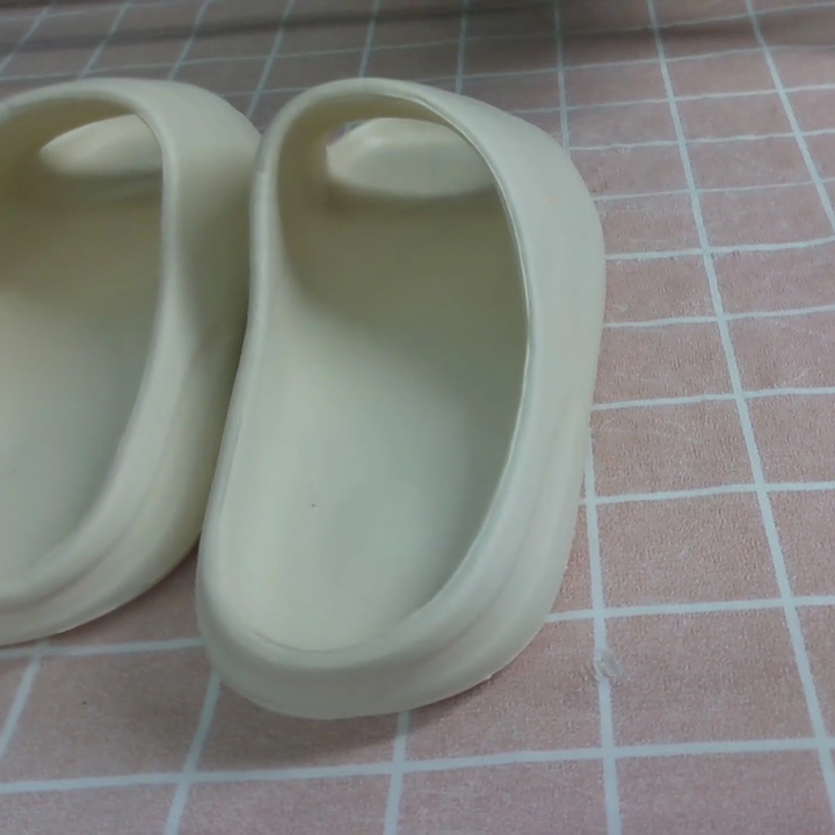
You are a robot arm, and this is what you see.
Measured across, the cream slide at pixel <397, 500> comes to 9.9 centimeters.
The true length of the cream slide at pixel <397, 500>, not its pixel size, is 17.3 centimeters.
